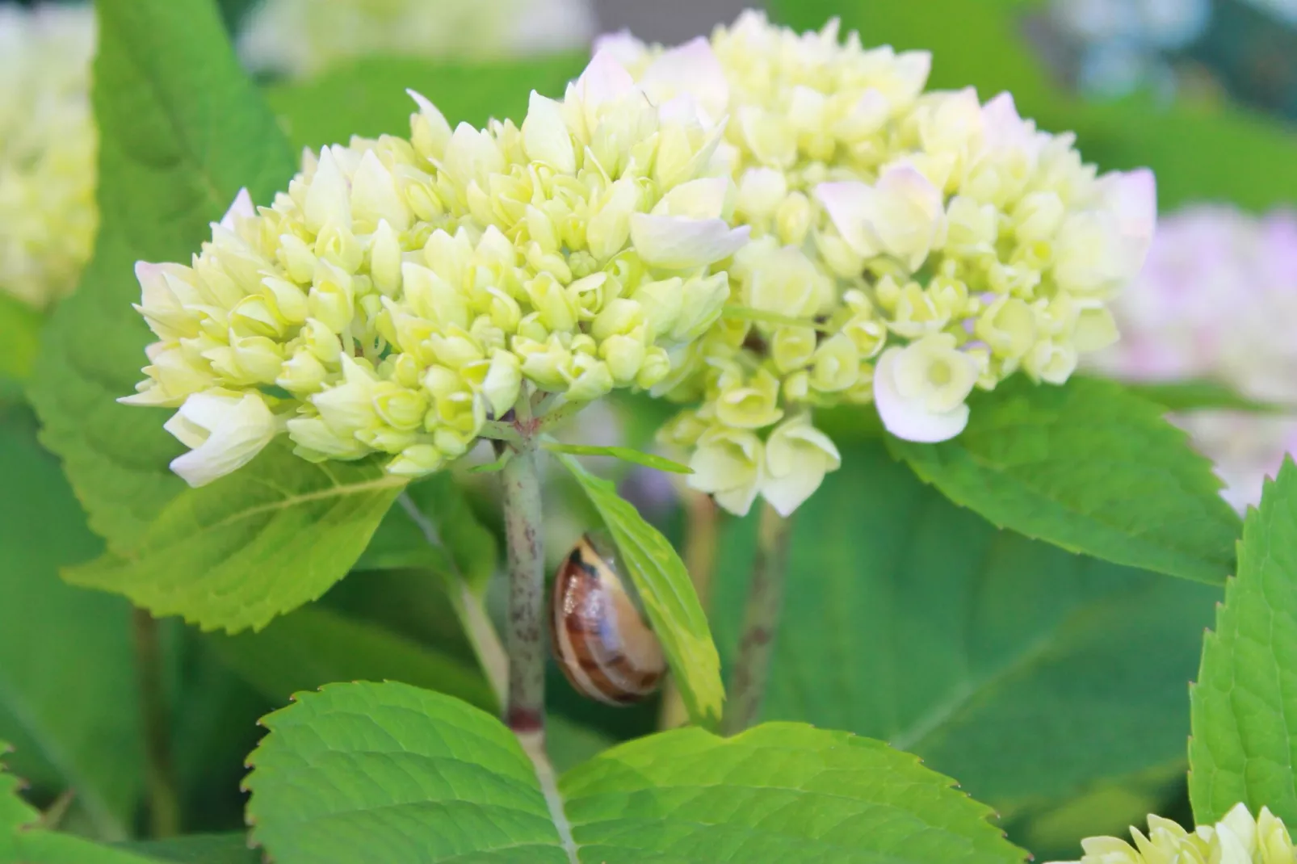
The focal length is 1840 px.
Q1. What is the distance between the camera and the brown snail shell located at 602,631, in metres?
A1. 0.226 metres

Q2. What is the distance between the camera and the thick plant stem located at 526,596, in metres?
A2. 0.224 metres

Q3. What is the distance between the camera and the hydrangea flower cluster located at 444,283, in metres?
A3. 0.198 metres

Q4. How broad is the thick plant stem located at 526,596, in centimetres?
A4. 0.4 centimetres

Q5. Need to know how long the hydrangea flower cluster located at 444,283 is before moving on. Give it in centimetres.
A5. 7.1 centimetres

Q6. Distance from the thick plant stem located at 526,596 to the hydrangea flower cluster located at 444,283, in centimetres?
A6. 4.5 centimetres

